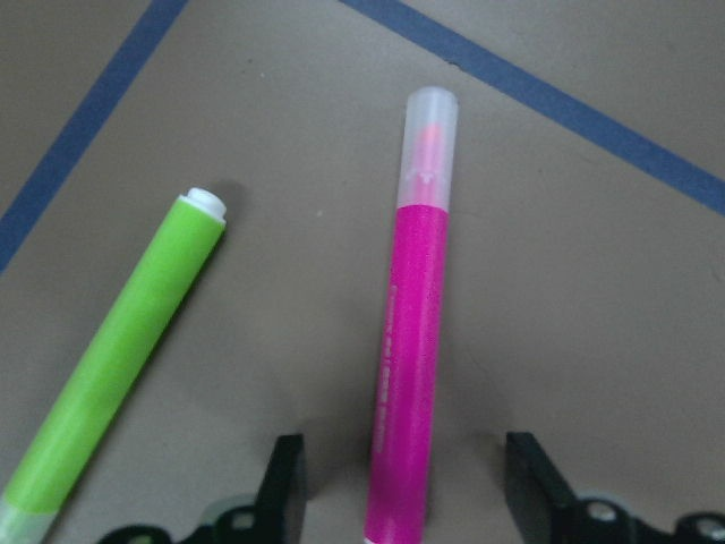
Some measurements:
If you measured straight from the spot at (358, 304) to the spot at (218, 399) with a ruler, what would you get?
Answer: 5.0 centimeters
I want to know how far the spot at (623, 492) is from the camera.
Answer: 15.2 centimeters
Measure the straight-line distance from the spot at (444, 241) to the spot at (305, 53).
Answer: 7.7 centimeters
